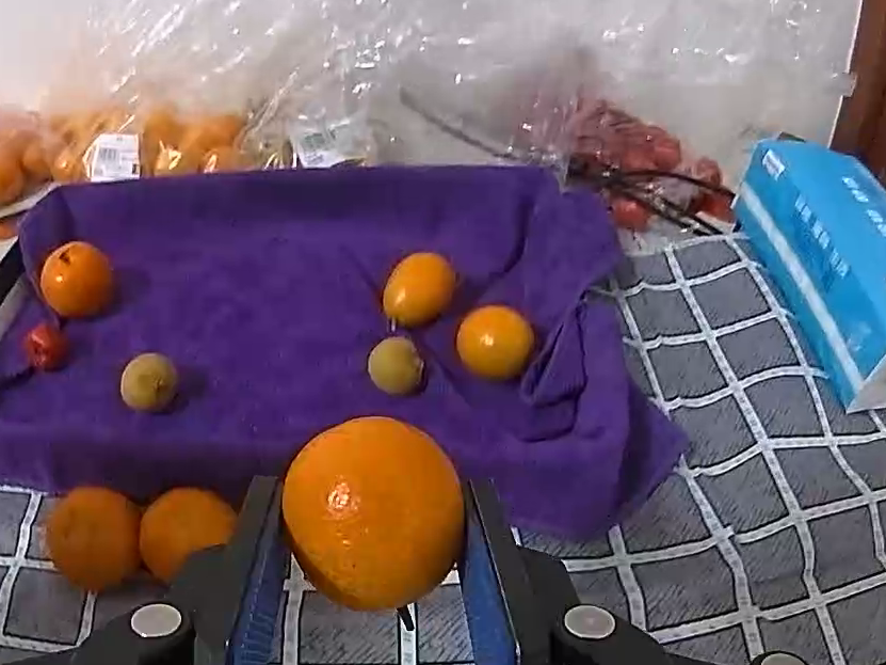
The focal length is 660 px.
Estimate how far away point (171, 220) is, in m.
0.397
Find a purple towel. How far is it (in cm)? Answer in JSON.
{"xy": [244, 275], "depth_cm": 36.6}
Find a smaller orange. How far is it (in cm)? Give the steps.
Location: (494, 338)
Edge pixels: (461, 325), (528, 359)
Size in the image = √((528 - 461)² + (359 - 325)²) = 75 px
Real size ≈ 3.3 cm
Distance = focal length × real size / size in the image = 660 × 3.3 / 75 = 29.0 cm
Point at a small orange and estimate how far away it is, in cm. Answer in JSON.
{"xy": [186, 521], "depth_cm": 22.7}
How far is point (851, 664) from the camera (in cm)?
17.4
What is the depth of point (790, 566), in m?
0.208
